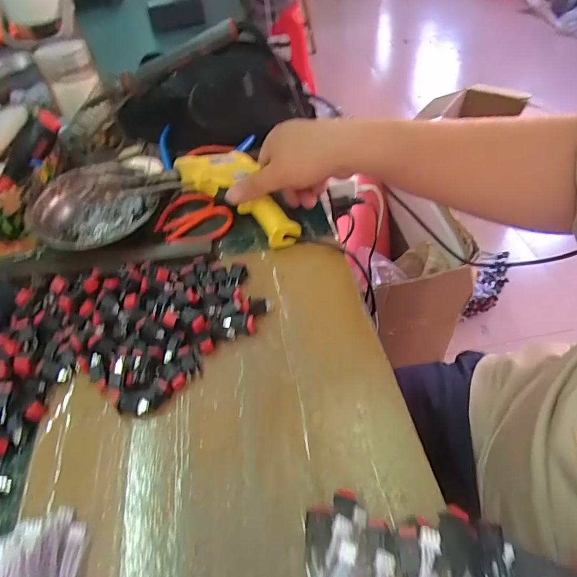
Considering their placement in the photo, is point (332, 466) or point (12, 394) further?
point (12, 394)

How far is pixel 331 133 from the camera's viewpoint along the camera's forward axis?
0.373 m

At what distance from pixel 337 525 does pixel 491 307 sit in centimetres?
114.5

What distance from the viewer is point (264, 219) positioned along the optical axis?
0.397m

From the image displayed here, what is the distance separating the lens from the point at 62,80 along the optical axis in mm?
495

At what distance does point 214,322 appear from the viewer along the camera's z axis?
1.079ft

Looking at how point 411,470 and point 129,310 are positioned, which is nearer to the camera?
point 411,470

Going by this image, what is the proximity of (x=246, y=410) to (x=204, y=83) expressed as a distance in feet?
1.313

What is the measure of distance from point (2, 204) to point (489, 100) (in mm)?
1773

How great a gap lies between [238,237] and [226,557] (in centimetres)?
28.2

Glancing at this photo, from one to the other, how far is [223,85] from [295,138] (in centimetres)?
17.5

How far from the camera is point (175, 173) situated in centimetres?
42.8

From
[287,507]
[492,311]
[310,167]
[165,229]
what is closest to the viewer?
[287,507]

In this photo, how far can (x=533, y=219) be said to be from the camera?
36.3 centimetres

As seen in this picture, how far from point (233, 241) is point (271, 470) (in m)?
0.231

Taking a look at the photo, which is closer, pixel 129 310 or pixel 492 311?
pixel 129 310

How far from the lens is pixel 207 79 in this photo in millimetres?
490

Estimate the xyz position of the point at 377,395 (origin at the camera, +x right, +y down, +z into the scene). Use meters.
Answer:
(0.064, 0.078, 0.292)

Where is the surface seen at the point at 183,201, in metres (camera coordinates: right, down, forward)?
(-0.116, -0.097, 0.445)

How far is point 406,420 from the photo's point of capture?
0.916 feet

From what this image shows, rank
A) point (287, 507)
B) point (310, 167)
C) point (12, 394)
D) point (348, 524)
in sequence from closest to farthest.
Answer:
point (348, 524) → point (287, 507) → point (12, 394) → point (310, 167)

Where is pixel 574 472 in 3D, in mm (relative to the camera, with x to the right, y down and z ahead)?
(172, 111, 242)

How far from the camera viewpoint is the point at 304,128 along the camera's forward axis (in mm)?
388
